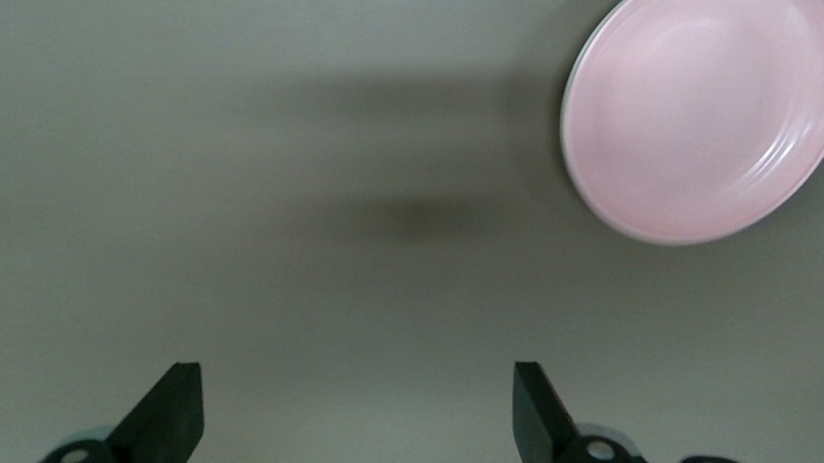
- If the end effector should aim straight at the pink plate at column 692, row 117, what in-plane move is needed? In inches, please.
= 8.9 to the right / 3.3 up
- What's the approach distance from the fingertips to the pink plate at column 692, row 117? In inches, please. Just the number.
= 8.7
